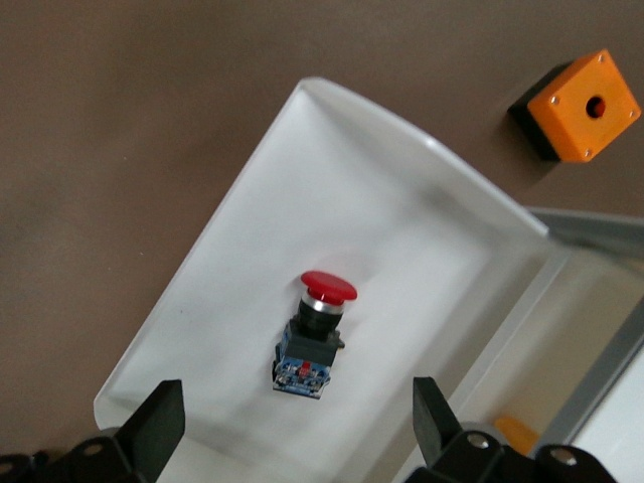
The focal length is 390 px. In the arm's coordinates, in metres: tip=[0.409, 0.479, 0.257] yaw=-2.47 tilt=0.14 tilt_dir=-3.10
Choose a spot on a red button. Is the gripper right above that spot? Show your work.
Red button: at (319, 328)
Where the gripper would land: (288, 297)
Offset right in the image ≈ 0.019 m
Offset up in the image ≈ -0.015 m
Image right, in the arm's axes = (cos(yaw), sin(yaw)) = (cos(-2.47), sin(-2.47)) = (-0.783, -0.622)
Image up, in the arm's axes = (-sin(yaw), cos(yaw)) = (0.622, -0.783)
Move = offset right × image right + offset up × image up = 0.019 × (-0.783, -0.622) + (-0.015) × (0.622, -0.783) = (-0.024, 0.000) m
Goal = tip + move = (0.409, 0.479) + (-0.024, 0.000) = (0.385, 0.479) m
Length of the move = √((-0.024)² + 0.000²) = 0.024 m
Lined up (within 0.02 m)? 0.024 ≥ 0.02, so no
